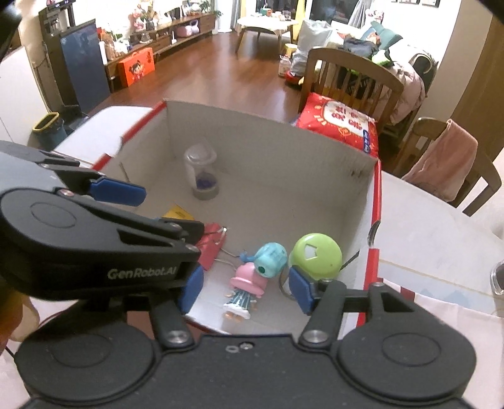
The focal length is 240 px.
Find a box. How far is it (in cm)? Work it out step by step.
Location: (289, 182)
Edges: (227, 250), (265, 119)
Size in the image = √((265 - 227)² + (250 - 119)²) = 136 px
Physical size ≈ 15.8 cm
Depth = focal length × physical size / size in the image = 240 × 15.8 / 136 = 27.9 cm
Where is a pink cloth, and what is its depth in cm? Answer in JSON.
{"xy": [441, 169], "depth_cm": 59.2}
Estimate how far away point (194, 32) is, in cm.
273.1
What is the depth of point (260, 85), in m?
2.062
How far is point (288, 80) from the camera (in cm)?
208.7
